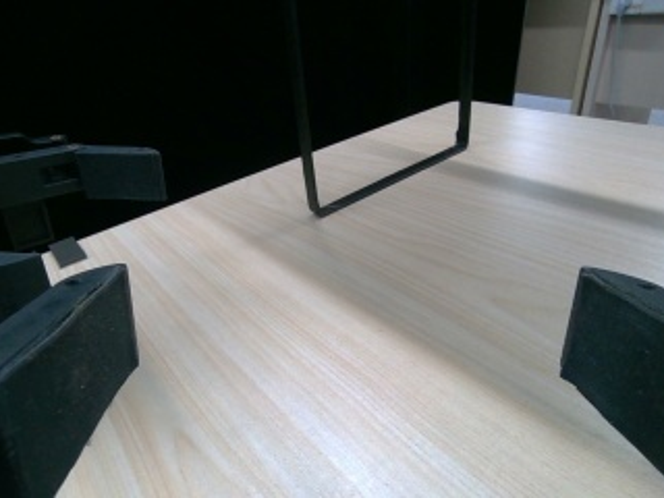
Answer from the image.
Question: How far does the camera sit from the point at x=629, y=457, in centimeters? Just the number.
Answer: 17.8

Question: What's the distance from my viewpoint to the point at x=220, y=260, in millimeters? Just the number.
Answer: 322

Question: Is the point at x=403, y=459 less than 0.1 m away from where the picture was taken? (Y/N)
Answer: N

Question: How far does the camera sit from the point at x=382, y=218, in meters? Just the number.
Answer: 0.358

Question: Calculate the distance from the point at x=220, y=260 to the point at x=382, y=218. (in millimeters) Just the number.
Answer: 129

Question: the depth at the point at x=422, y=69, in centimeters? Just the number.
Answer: 122.6

